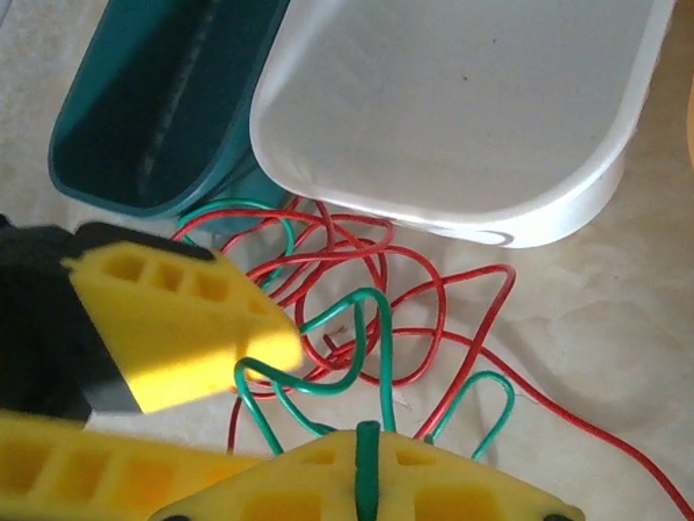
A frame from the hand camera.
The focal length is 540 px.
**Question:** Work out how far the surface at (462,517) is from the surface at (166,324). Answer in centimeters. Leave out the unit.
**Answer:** 10.3

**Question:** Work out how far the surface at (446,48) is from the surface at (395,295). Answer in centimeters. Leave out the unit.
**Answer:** 13.2

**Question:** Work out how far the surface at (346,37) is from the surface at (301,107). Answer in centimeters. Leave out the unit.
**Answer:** 5.1

